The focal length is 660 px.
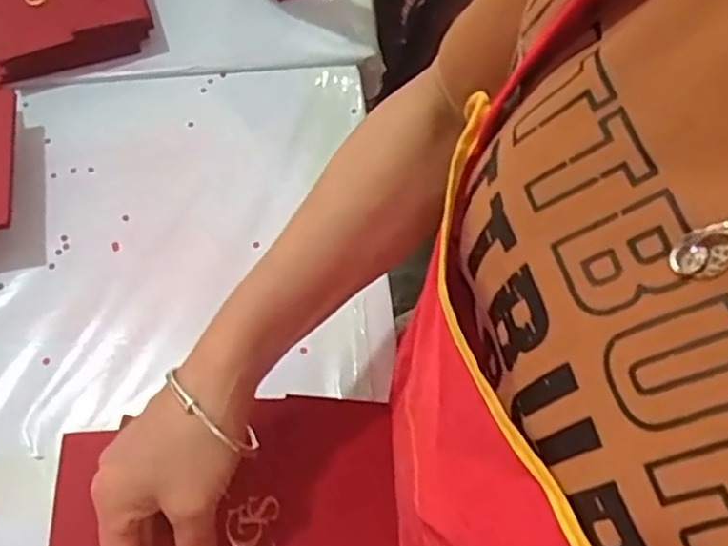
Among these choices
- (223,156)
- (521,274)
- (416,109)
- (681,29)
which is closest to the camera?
(681,29)

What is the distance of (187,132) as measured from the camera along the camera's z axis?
0.555m

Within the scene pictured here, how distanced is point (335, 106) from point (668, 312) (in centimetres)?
44.9

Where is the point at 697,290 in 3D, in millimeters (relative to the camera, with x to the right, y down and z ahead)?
(73, 3, 155)

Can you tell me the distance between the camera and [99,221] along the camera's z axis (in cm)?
50.4

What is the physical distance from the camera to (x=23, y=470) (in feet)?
1.363

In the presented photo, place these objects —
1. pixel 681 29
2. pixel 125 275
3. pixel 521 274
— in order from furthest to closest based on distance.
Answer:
pixel 125 275
pixel 521 274
pixel 681 29

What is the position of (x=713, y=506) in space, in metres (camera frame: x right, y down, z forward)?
(0.069, 0.046, 0.142)

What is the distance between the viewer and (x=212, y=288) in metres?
0.491

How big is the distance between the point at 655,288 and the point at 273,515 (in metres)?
0.263

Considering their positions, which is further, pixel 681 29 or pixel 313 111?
pixel 313 111

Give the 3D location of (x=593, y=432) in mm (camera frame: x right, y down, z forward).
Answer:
(53, 37, 163)

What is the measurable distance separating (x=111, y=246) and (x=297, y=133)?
0.182m

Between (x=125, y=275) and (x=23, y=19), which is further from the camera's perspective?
(x=23, y=19)

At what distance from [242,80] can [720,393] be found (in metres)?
0.512

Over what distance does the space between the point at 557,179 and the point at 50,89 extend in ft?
1.759

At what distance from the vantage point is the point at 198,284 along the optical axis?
0.487 metres

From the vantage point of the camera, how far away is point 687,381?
0.151 metres

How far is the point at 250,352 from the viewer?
308 millimetres

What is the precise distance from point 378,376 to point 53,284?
254mm

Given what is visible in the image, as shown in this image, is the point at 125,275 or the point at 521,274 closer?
the point at 521,274

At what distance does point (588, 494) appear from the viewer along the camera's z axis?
6.51 inches

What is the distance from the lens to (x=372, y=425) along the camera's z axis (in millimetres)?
403
